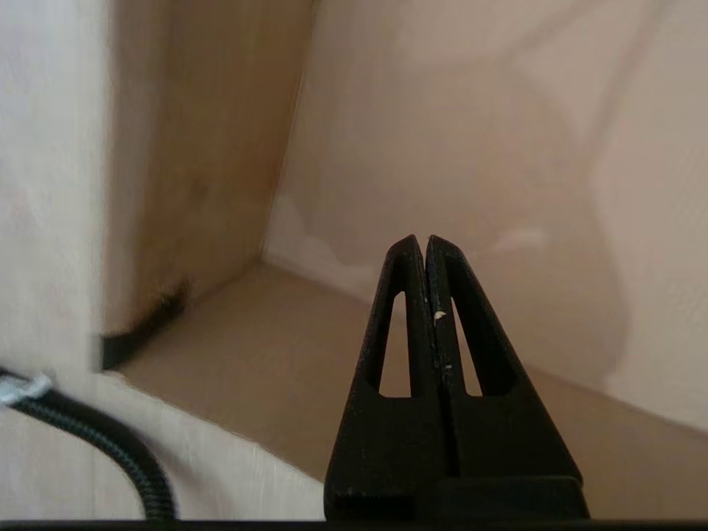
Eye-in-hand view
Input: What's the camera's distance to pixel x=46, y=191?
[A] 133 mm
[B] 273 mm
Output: B
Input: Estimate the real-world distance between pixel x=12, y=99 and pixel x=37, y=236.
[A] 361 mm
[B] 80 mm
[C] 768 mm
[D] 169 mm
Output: B
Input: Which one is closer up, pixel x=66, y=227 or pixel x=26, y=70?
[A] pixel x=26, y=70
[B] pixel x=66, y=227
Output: A
